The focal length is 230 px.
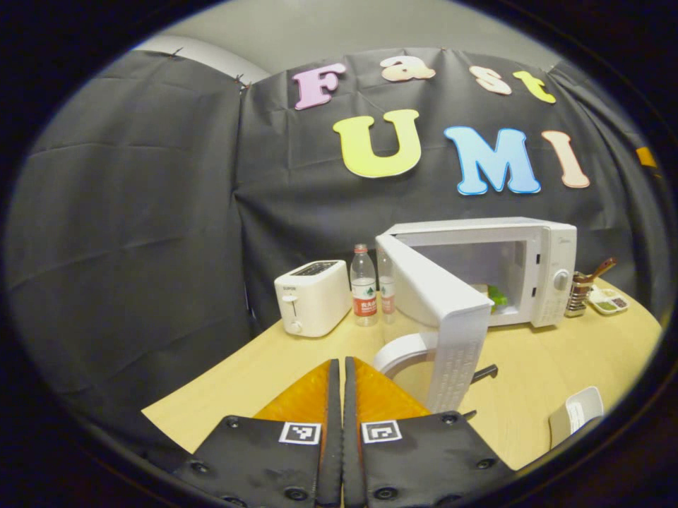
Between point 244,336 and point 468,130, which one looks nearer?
point 468,130

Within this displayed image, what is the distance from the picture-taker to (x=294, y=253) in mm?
919

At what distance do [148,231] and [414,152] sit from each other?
3.276 feet

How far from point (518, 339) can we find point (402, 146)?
797mm

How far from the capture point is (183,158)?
675mm

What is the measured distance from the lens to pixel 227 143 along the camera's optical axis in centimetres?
88.5

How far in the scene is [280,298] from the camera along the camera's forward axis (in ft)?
1.76

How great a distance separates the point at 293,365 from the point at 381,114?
1017mm

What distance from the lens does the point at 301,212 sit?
885mm

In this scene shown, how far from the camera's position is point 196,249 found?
0.74 meters

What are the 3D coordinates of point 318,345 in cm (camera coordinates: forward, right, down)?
(50.6, -5.1, 25.2)

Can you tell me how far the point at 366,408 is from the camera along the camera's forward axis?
0.266ft

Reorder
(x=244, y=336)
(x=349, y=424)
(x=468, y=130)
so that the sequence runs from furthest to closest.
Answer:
(x=244, y=336) → (x=468, y=130) → (x=349, y=424)

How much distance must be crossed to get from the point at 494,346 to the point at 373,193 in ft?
2.25

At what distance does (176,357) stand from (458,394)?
87.2cm

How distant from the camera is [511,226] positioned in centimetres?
34.3

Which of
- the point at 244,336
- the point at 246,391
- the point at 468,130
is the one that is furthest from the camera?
the point at 244,336

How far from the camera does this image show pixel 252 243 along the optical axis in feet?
3.17

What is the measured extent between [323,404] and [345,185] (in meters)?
0.83

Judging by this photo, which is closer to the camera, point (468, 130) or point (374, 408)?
point (374, 408)

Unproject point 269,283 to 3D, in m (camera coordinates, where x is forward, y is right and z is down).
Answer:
(0.985, -0.317, 0.155)

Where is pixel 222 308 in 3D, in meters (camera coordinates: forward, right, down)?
(0.822, -0.481, 0.256)

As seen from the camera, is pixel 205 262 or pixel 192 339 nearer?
pixel 192 339
